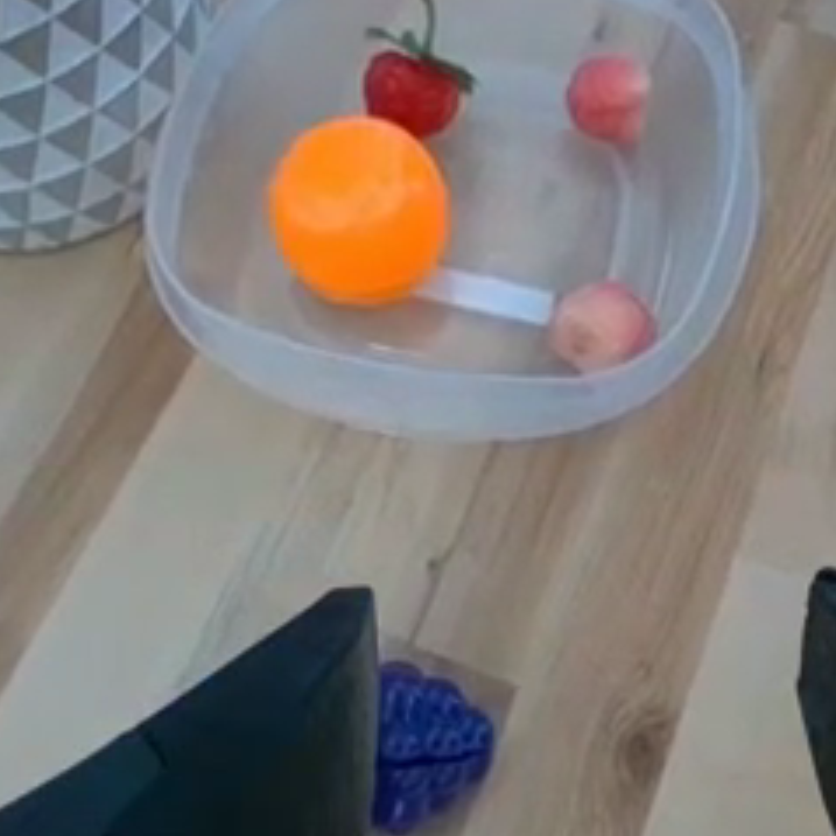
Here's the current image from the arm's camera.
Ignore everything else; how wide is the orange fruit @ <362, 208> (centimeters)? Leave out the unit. 5.3
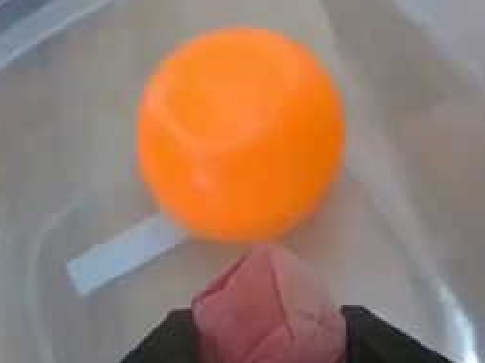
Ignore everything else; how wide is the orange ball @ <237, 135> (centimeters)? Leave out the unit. 5.0
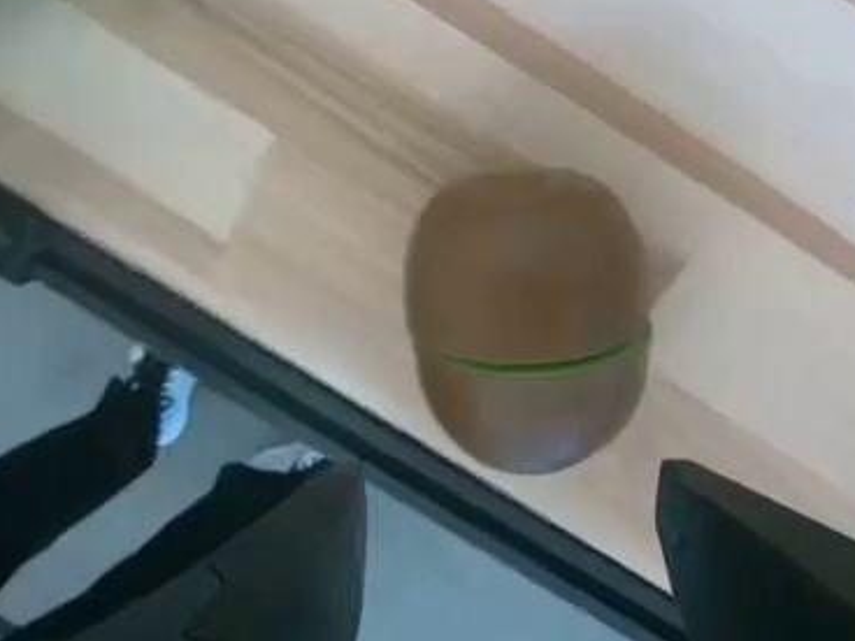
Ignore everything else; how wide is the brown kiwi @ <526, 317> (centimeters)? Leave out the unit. 5.0
